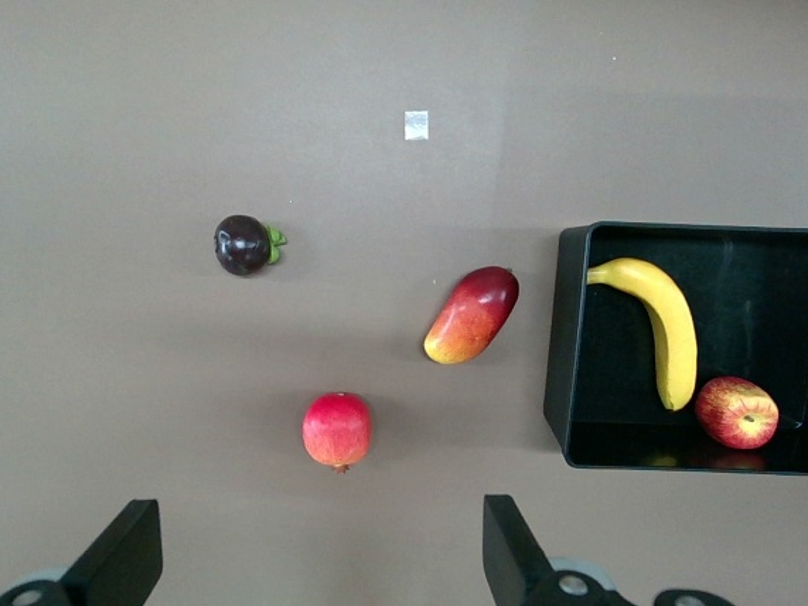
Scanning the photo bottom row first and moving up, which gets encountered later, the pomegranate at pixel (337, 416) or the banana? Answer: the banana
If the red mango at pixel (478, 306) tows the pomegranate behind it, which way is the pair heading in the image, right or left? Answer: right
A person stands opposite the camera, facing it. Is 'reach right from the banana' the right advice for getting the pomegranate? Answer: yes
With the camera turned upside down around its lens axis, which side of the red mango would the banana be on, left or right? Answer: left
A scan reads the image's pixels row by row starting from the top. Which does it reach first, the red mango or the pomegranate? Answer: the red mango
